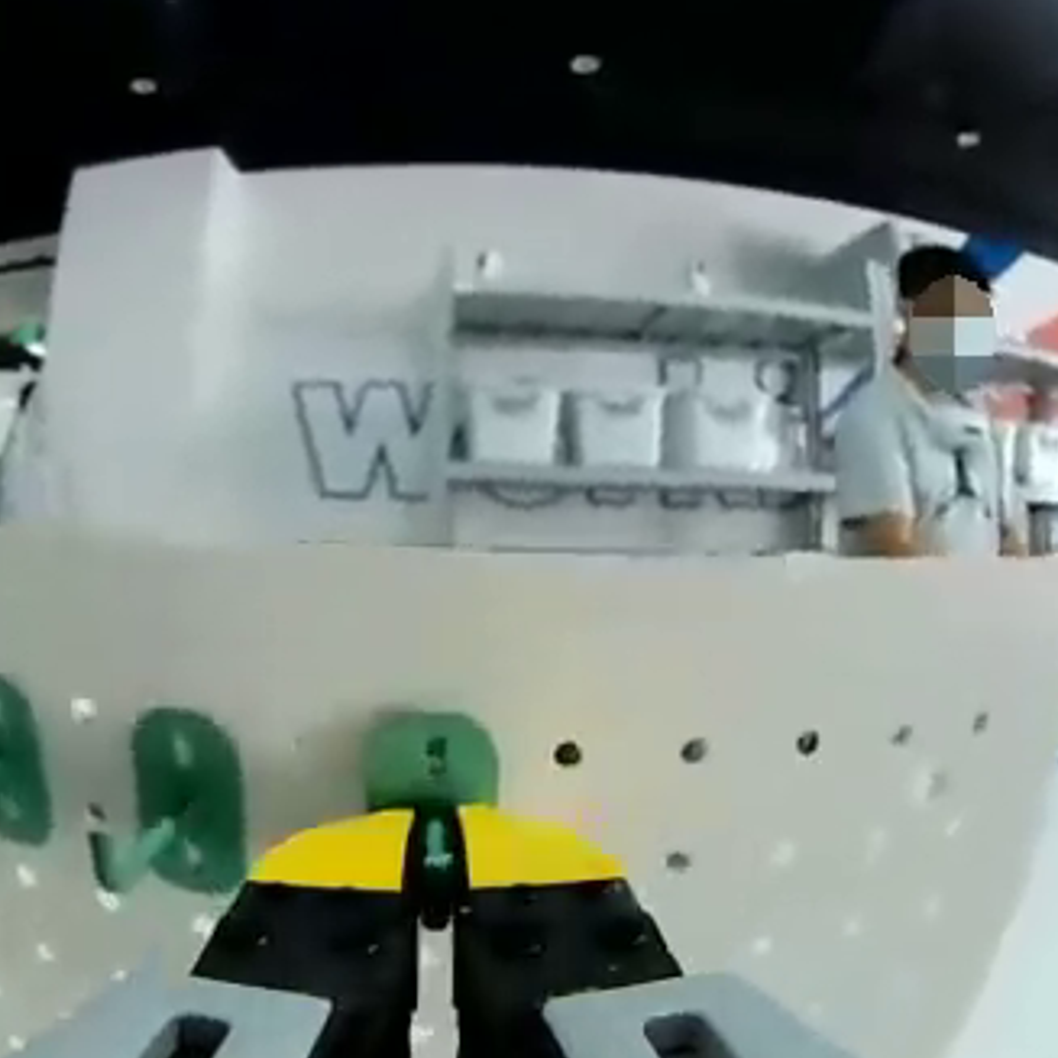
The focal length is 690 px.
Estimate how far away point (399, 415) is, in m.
2.657
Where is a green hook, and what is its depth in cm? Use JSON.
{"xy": [431, 768], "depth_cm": 12.4}
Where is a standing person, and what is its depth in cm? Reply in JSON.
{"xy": [920, 451], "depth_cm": 105.7}
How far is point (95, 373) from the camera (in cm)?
249.1
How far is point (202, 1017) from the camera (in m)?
0.049
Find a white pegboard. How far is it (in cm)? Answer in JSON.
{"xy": [810, 742], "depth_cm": 12.4}
